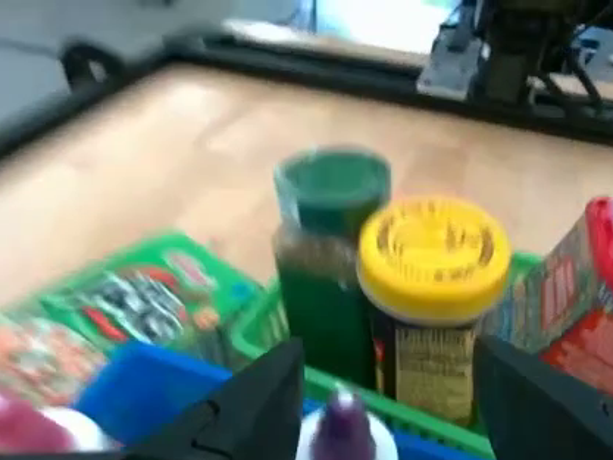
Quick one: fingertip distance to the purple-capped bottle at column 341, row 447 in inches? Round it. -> 1 inch, roughly.
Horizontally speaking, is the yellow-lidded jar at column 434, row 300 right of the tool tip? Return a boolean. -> true
